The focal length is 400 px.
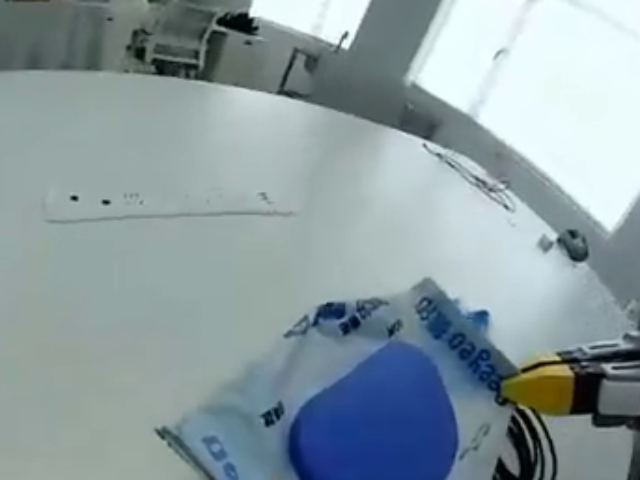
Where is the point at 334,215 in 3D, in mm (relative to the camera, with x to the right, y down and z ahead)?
(21, -33, 533)

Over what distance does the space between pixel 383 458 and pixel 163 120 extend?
0.599 metres

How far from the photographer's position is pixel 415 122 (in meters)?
2.363

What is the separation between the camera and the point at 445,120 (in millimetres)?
2514

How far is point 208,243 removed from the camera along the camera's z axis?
0.360 metres

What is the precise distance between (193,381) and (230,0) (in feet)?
16.995

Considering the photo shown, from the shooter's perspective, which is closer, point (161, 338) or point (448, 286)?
point (161, 338)

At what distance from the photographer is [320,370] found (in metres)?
0.156

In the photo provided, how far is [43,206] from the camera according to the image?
0.994 ft

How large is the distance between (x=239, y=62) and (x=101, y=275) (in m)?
3.253

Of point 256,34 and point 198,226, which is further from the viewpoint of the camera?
point 256,34

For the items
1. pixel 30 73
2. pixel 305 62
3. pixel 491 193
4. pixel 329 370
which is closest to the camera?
pixel 329 370

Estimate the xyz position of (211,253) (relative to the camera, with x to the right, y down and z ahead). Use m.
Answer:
(-0.099, 0.011, 0.351)

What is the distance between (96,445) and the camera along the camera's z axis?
0.165 metres

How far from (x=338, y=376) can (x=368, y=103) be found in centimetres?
171.3

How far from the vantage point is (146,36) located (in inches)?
102.77

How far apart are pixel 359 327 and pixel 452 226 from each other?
0.605 meters

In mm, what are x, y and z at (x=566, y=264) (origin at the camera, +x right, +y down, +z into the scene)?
(861, 37, 1173)

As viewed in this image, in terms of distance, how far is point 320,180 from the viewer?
625mm

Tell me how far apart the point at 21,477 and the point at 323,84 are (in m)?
1.751

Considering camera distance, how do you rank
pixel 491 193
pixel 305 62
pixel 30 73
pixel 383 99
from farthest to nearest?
pixel 305 62, pixel 383 99, pixel 491 193, pixel 30 73

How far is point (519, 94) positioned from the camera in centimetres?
217.2

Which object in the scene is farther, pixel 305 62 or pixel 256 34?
pixel 256 34
